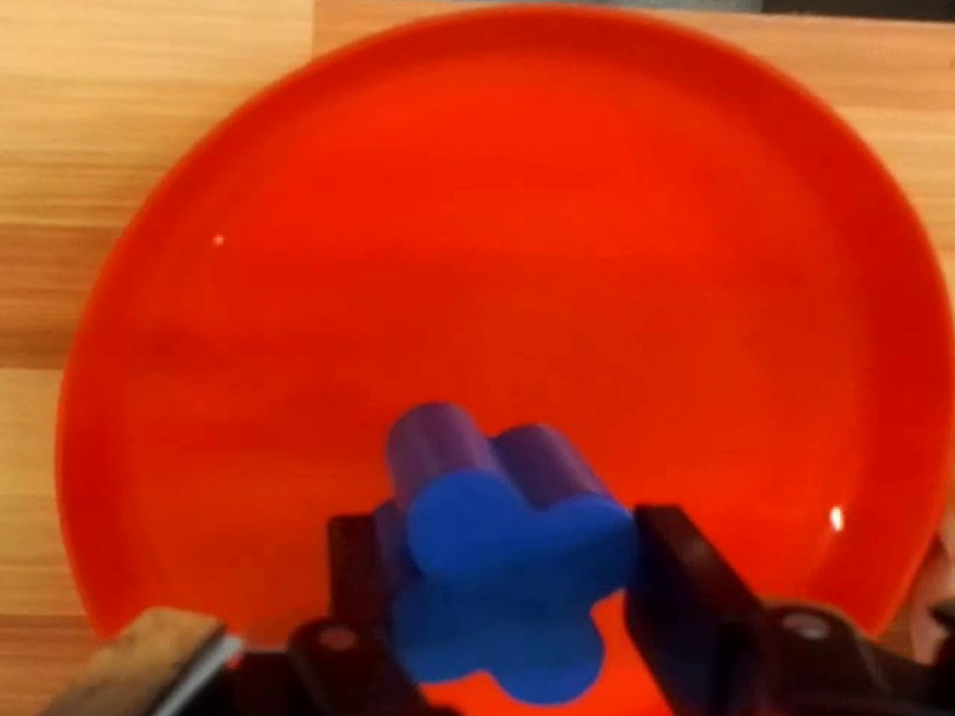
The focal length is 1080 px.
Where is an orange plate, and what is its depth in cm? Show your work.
Location: (535, 220)
Edges: (79, 330), (948, 313)
Size in the image = √((948 − 79)² + (330 − 313)²) = 869 px
Physical size ≈ 18.2 cm
Depth = focal length × physical size ÷ size in the image = 1080 × 18.2 ÷ 869 = 22.6 cm
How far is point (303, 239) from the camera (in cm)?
23.3
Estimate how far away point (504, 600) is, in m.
0.170
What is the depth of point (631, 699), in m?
0.273
